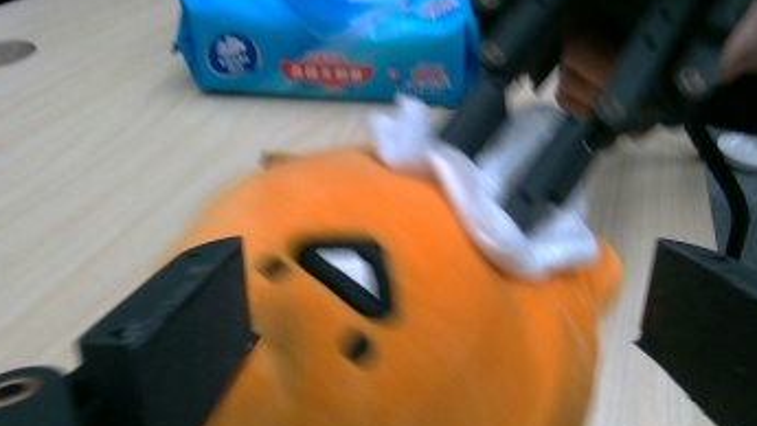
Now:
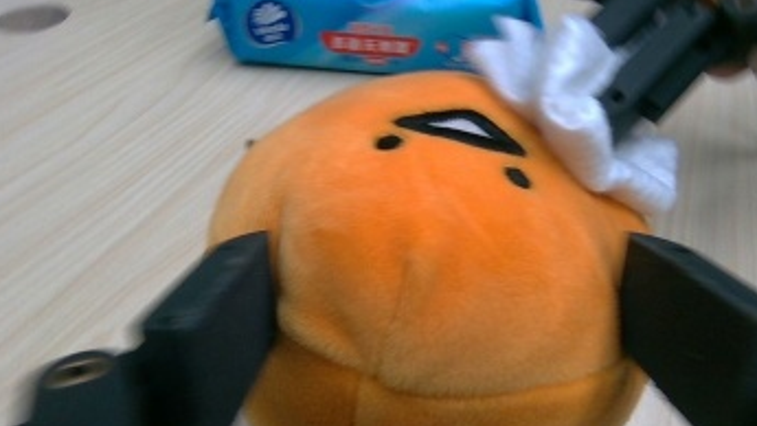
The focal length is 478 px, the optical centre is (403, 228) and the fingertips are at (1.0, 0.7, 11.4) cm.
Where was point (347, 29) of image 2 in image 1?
[305, 59]
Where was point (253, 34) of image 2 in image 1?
[216, 65]
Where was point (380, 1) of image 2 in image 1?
[334, 33]
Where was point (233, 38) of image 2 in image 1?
[197, 70]
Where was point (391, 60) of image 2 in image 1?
[347, 87]
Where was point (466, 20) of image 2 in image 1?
[414, 50]
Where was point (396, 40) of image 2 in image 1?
[350, 69]
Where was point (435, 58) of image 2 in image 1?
[387, 84]
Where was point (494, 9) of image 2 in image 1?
[439, 40]
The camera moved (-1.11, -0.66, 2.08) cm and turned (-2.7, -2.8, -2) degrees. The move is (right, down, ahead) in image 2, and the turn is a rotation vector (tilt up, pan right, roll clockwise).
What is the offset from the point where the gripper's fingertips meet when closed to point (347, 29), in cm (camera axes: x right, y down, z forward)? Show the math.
Match in image 1: (305, 59)
Lens distortion: small
Without the rotation = (305, 59) rotated by (2.7, 2.8, 2) degrees = (334, 32)
Shift in x = 334 − 347 = -13 px
Pixels from centre = 334 − 403 = -69 px
Depth = (focal length × move right − pixels from centre × move ahead) / shift = (478 × (-1.11) − (-69) × 2.08) / (-13) = (-530.58 − (-143.52)) / (-13) = -387.06 / (-13) = 29.8 cm
Right of the camera = (x − centre x) × depth / focal length = (347 − 403) × 29.8 / 478 = -3.5 cm
Down from the camera = (y − centre y) × depth / focal length = (29 − 228) × 29.8 / 478 = -12.4 cm
From the fingertips = (right, down, depth) − fingertips = (-3.5, -12.4, 29.8) − (1.0, 0.7, 11.4) = (-4.5, -13.1, 18.4) cm
If I closed now, would that point be between the fingertips? no
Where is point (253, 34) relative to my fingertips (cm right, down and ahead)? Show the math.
Match in image 1: (216, 65)
Lens distortion: small
Without the rotation = (216, 65) rotated by (2.7, 2.8, 2) degrees = (246, 36)
Shift in x = 246 − 253 = -7 px, too small to triangulate
Estimated depth ≈ 29.7 cm
Right of the camera ≈ -9.4 cm
Down from the camera ≈ -12.2 cm
From the fingertips = (right, down, depth) − fingertips = (-9.4, -12.2, 29.7) − (1.0, 0.7, 11.4) = (-10.4, -12.9, 18.3) cm
If I closed now, would that point be between the fingertips? no
